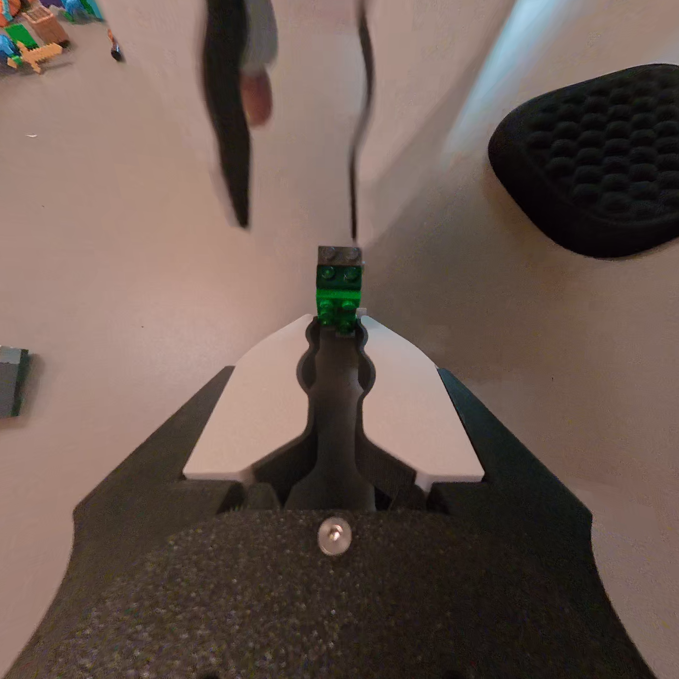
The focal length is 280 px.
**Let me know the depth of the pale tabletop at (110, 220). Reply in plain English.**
Around 6.7 inches.

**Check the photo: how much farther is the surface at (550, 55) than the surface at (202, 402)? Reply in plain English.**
That's about 6.3 inches.

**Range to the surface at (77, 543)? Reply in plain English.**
Its depth is about 2.0 inches.

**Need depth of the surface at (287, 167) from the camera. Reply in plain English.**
Maybe 7.5 inches.

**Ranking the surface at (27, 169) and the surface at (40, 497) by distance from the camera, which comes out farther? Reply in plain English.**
The surface at (27, 169) is more distant.

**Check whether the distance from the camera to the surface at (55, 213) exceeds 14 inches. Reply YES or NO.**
NO

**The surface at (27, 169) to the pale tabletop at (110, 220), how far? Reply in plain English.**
2.8 inches or so.

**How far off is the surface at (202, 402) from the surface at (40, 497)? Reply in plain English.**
4.5 inches or so.

